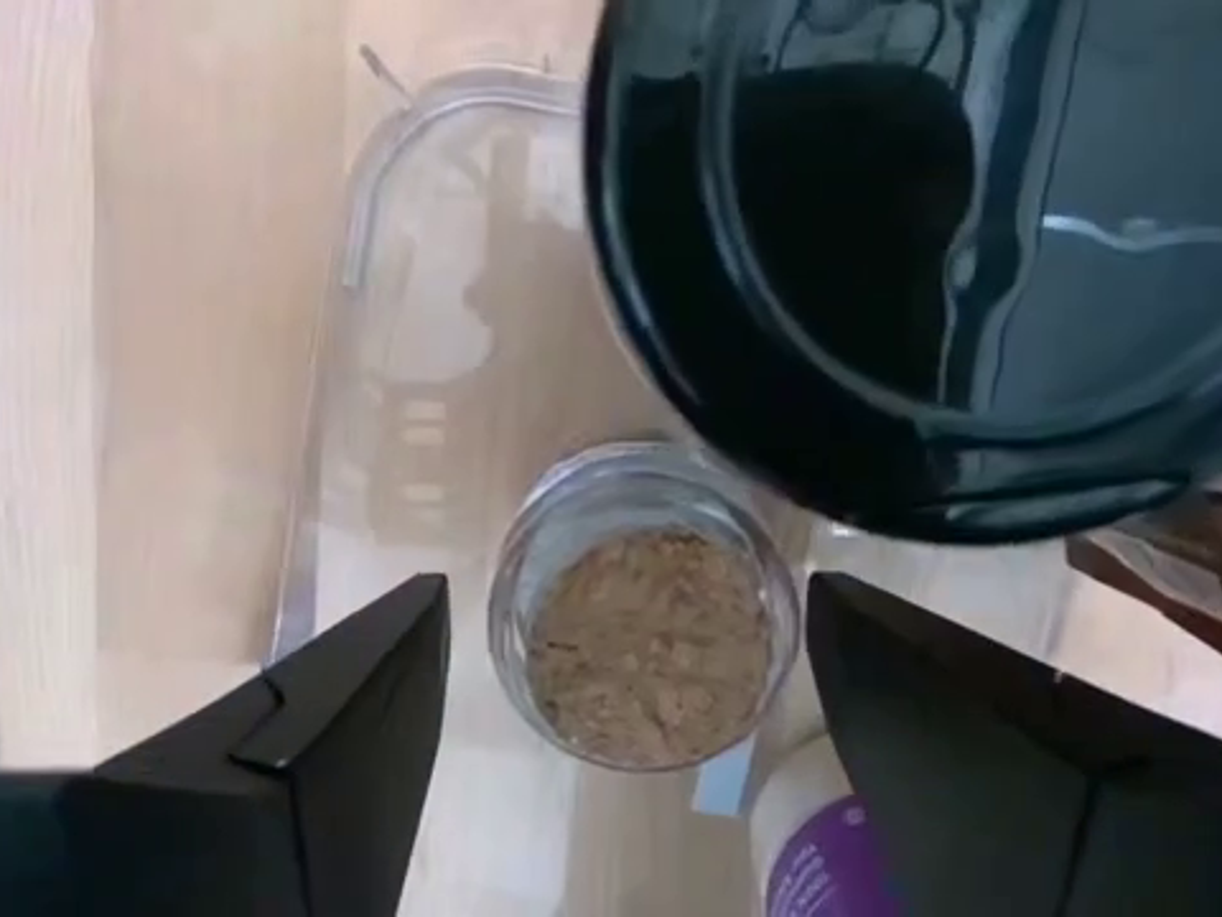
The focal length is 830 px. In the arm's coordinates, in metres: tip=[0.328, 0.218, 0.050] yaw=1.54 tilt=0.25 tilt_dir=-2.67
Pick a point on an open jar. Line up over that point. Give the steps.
Open jar: at (650, 635)
Where the gripper would land: (626, 604)
Gap right in the image ≈ 0.004 m
Gap up in the image ≈ 0.001 m
Image right, in the arm's axes = (cos(yaw), sin(yaw)) = (cos(1.54), sin(1.54)) = (0.031, 1.000)
Image up, in the arm's axes = (-sin(yaw), cos(yaw)) = (-1.000, 0.031)
Move = gap right × image right + gap up × image up = 0.004 × (0.031, 1.000) + 0.001 × (-1.000, 0.031) = (-0.001, 0.004) m
New position = tip + move = (0.328, 0.218) + (-0.001, 0.004) = (0.327, 0.222) m
Length of the move = √((-0.001)² + 0.004²) = 0.004 m
Lined up to begin with (within 0.02 m)? 0.004 < 0.02, so yes
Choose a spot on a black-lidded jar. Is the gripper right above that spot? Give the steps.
Black-lidded jar: at (973, 230)
Where the gripper would land: (626, 604)
Gap right in the image ≈ 0.019 m
Gap up in the image ≈ 0.040 m
Image right, in the arm's axes = (cos(yaw), sin(yaw)) = (cos(1.54), sin(1.54)) = (0.031, 1.000)
Image up, in the arm's axes = (-sin(yaw), cos(yaw)) = (-1.000, 0.031)
Move = gap right × image right + gap up × image up = 0.019 × (0.031, 1.000) + 0.040 × (-1.000, 0.031) = (-0.039, 0.020) m
New position = tip + move = (0.328, 0.218) + (-0.039, 0.020) = (0.289, 0.238) m
Length of the move = √((-0.039)² + 0.020²) = 0.044 m
Lined up (within 0.02 m)? 0.044 ≥ 0.02, so no
